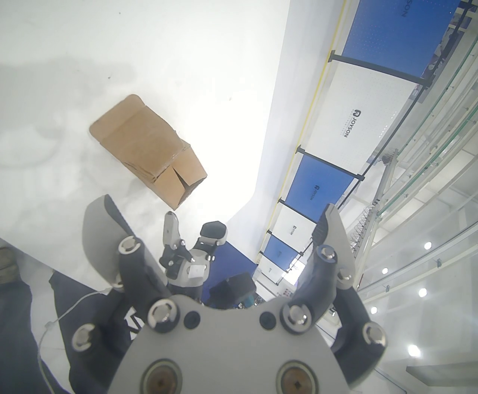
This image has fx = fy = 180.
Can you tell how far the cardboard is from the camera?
approx. 9.1 in
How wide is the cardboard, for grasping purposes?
approx. 3.1 in
